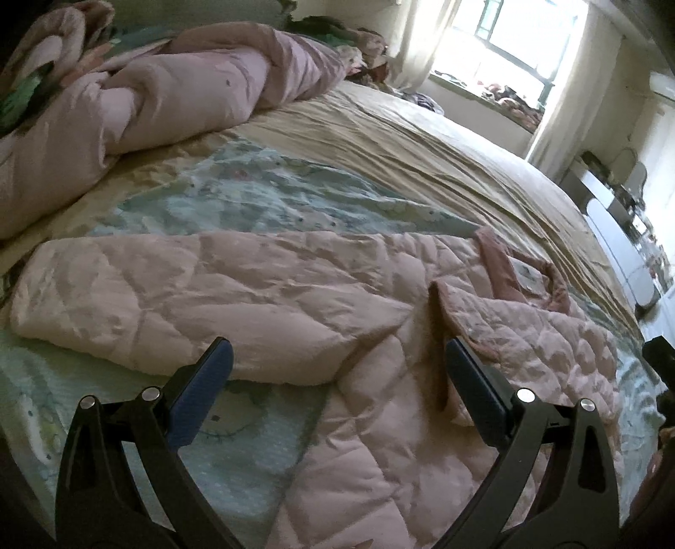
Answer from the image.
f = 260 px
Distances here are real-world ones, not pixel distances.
distance the point at column 527, row 168 to the point at column 344, row 261	1.406 m
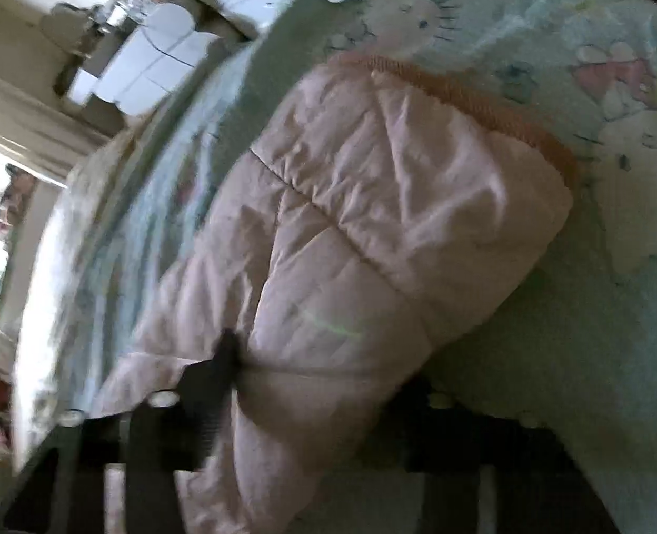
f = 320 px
distance the point at column 180, row 83 to the point at column 409, row 183	0.362 m
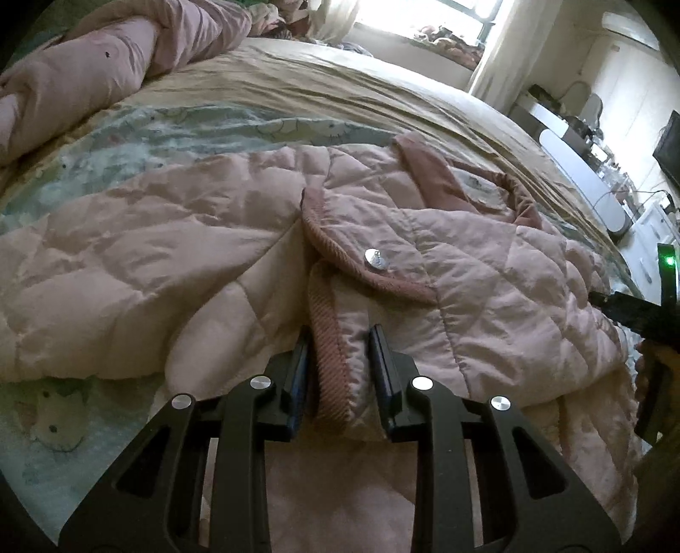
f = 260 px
distance the point at column 415, row 189 to the point at column 451, row 76	2.588 m
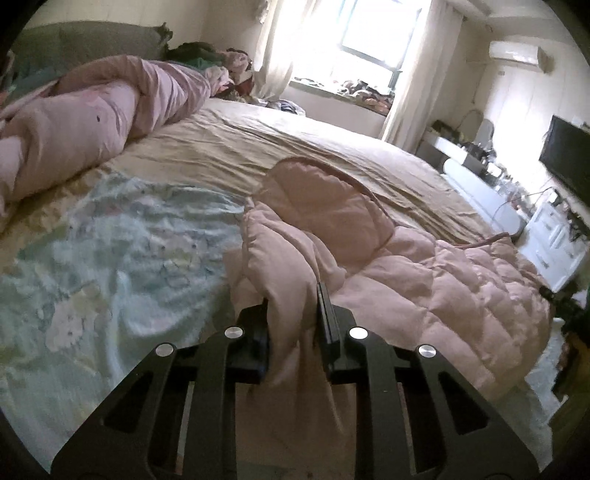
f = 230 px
distance the point at column 480, row 177 to the point at column 482, row 177	0.022 m
